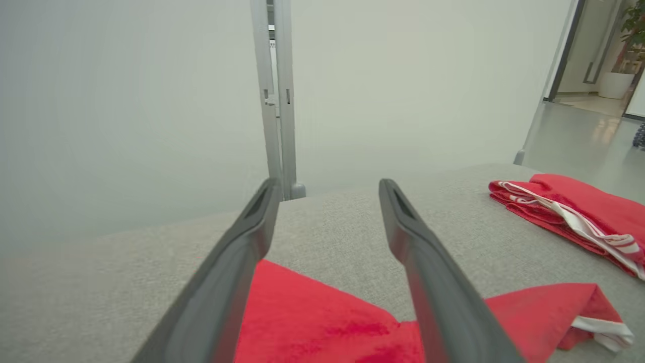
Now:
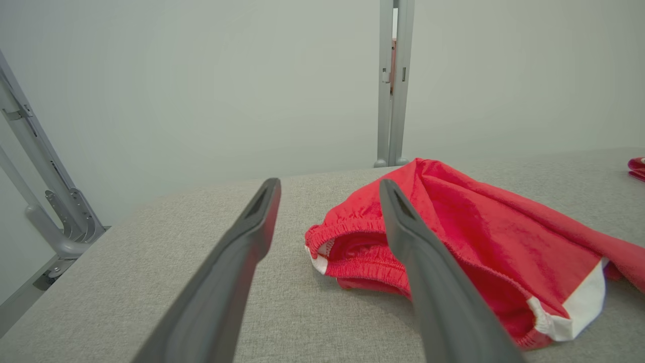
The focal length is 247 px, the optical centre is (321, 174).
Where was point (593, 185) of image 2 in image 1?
[459, 214]
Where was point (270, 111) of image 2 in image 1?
[125, 138]
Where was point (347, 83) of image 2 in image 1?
[225, 104]
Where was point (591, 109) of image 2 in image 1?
[459, 127]
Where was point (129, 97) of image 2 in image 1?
out of view
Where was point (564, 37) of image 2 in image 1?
[433, 64]
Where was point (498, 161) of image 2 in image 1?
[376, 191]
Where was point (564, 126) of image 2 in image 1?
[439, 143]
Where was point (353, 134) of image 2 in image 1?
[240, 161]
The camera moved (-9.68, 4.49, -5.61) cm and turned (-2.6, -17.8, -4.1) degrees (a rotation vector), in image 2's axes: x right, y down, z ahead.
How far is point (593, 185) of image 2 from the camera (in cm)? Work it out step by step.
Match in image 1: (459, 214)
Lens distortion: too large to triangulate
Depth by eye ≈ 33.6 cm
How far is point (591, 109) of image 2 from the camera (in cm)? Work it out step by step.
Match in image 1: (459, 127)
Lens distortion: too large to triangulate
Depth by eye ≈ 69.9 cm
